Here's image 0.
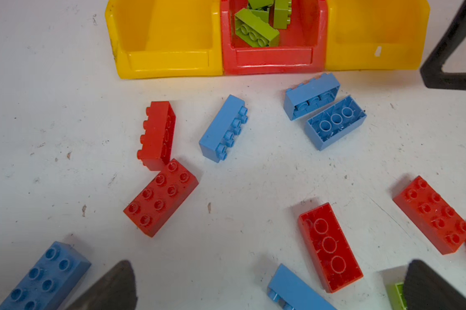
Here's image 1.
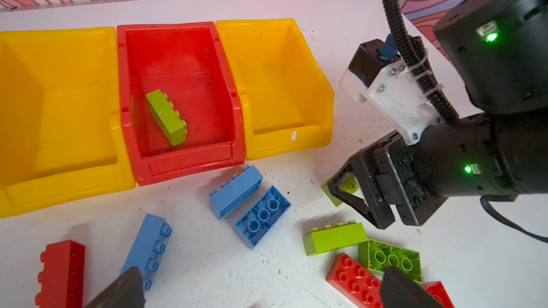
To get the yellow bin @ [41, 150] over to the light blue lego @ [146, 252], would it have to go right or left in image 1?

right

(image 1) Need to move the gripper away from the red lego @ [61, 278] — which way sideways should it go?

right

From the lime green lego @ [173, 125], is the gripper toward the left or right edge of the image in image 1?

right

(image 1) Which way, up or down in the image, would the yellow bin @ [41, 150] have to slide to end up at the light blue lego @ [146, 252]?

down

